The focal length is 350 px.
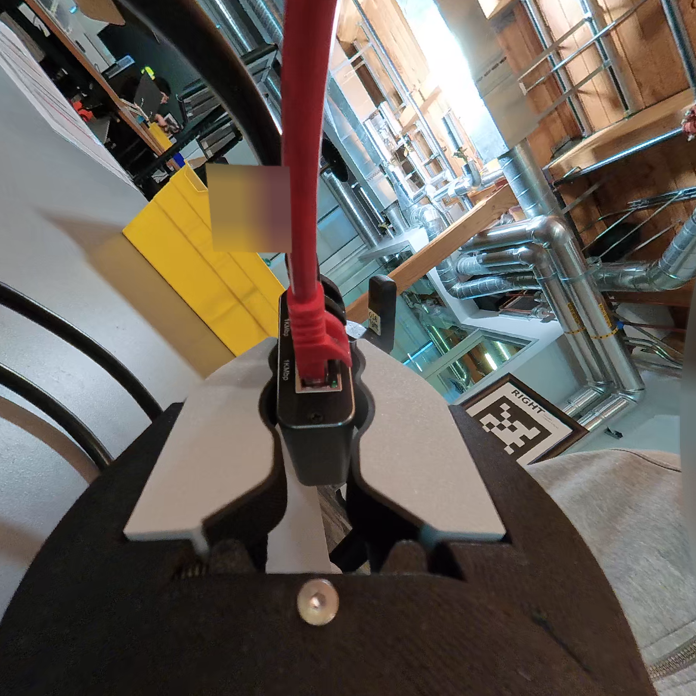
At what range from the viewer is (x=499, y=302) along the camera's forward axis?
177.51 inches

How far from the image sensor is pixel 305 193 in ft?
0.230

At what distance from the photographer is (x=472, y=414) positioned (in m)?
0.984

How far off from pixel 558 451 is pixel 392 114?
4.645m

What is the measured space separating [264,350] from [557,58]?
146.76 inches

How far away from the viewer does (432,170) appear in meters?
4.617

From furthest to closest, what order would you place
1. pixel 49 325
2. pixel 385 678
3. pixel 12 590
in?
1. pixel 49 325
2. pixel 12 590
3. pixel 385 678

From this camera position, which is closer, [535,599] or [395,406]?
[535,599]

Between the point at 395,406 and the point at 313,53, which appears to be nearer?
the point at 313,53

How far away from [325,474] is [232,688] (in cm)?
7.2

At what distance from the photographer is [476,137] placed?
2677 millimetres

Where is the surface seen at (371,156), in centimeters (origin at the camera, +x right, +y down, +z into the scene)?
(30.2, -259.0, 492.1)

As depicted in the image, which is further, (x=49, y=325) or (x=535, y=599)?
(x=49, y=325)

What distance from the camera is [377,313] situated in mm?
494

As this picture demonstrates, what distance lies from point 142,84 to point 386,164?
2745 millimetres

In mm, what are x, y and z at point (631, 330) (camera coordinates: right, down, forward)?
(2395, -131, 3155)

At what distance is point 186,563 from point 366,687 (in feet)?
0.114

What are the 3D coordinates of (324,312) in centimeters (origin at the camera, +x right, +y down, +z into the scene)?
(-0.7, -0.9, 9.4)

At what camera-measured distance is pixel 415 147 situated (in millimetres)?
4582

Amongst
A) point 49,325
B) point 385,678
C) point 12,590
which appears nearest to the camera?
point 385,678

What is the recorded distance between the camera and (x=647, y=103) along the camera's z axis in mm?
2534

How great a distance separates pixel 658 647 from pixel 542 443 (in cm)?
70.8

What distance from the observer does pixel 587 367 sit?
309.3cm
